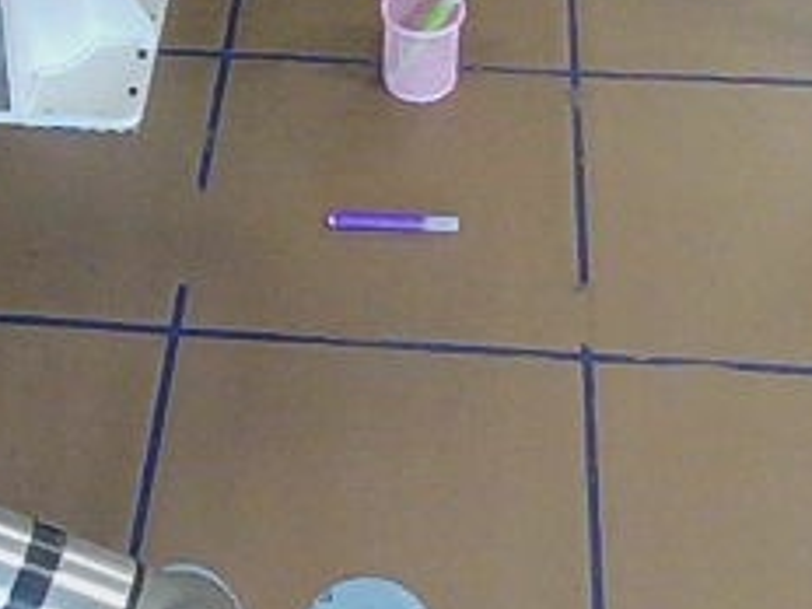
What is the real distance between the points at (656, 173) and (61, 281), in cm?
63.5
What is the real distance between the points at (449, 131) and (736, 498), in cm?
51.4
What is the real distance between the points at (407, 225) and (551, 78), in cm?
27.9
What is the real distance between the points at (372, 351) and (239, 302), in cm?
14.3
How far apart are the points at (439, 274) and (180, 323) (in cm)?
26.3
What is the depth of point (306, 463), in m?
1.166
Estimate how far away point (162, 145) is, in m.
1.398
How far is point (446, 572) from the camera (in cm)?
110.9
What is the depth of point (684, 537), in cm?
112.5
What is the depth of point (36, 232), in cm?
132.3
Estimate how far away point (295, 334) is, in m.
1.252
